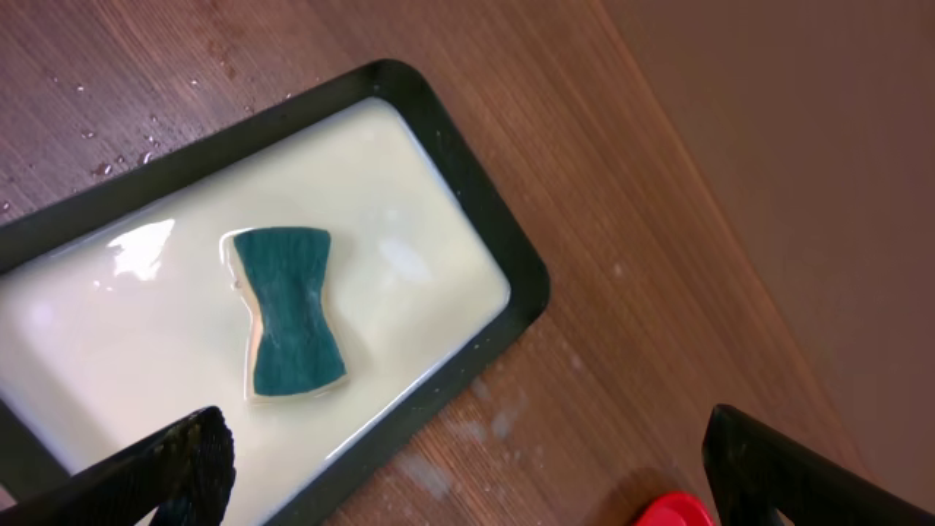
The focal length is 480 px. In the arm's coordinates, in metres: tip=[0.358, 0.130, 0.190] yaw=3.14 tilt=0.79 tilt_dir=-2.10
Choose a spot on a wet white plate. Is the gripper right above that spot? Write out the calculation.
Wet white plate: pixel (124, 316)
Spot straight below the gripper: (315, 390)
Offset right in the picture ≈ -0.092 m
Offset up in the picture ≈ 0.036 m
Picture right, in the arm's axes = (cos(yaw), sin(yaw)) = (cos(3.14), sin(3.14)) = (-1.000, 0.002)
Picture up, in the arm's axes = (-sin(yaw), cos(yaw)) = (-0.002, -1.000)
Move = offset right × picture right + offset up × picture up = -0.092 × (-1.000, 0.002) + 0.036 × (-0.002, -1.000) = (0.092, -0.036) m
Goal = tip + move = (0.358, 0.130) + (0.092, -0.036) = (0.450, 0.094) m
Distance to move = √(0.092² + (-0.036)²) = 0.099 m
Lined up (within 0.02 m)? 0.099 ≥ 0.02, so no
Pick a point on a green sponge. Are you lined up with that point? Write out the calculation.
Green sponge: pixel (284, 250)
Spot straight below the gripper: (315, 390)
Offset right in the picture ≈ -0.022 m
Offset up in the picture ≈ 0.071 m
Picture right, in the arm's axes = (cos(yaw), sin(yaw)) = (cos(3.14), sin(3.14)) = (-1.000, 0.002)
Picture up, in the arm's axes = (-sin(yaw), cos(yaw)) = (-0.002, -1.000)
Move = offset right × picture right + offset up × picture up = -0.022 × (-1.000, 0.002) + 0.071 × (-0.002, -1.000) = (0.022, -0.071) m
Goal = tip + move = (0.358, 0.130) + (0.022, -0.071) = (0.380, 0.059) m
Distance to move = √(0.022² + (-0.071)²) = 0.074 m
Lined up (within 0.02 m)? 0.074 ≥ 0.02, so no
